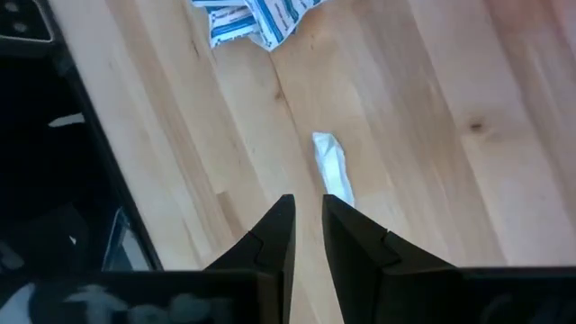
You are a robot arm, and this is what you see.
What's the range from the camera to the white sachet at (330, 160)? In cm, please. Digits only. 18.9
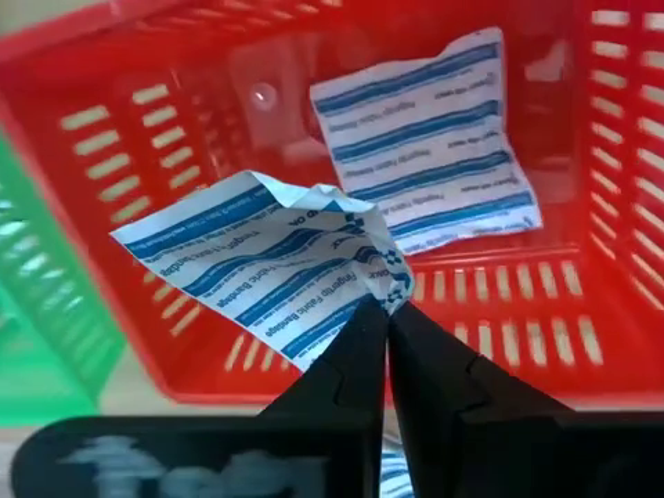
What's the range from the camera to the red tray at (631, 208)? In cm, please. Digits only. 11.5
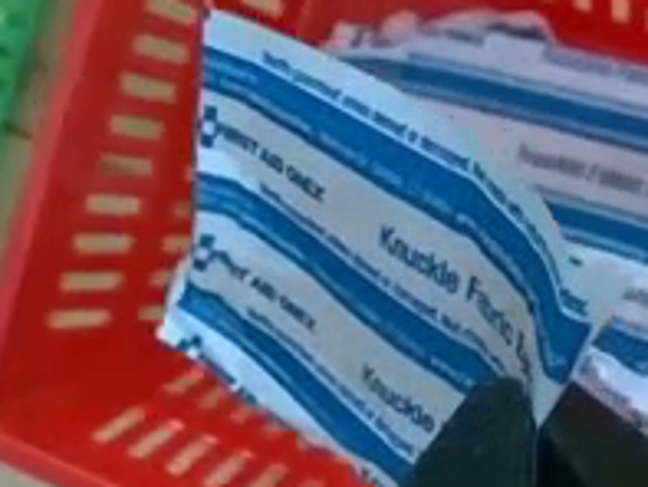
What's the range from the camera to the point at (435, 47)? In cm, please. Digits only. 19.6
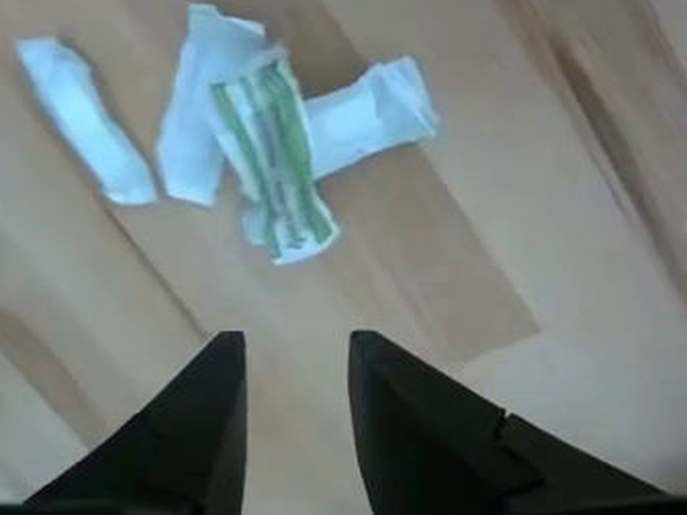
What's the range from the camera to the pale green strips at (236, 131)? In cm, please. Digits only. 17.7
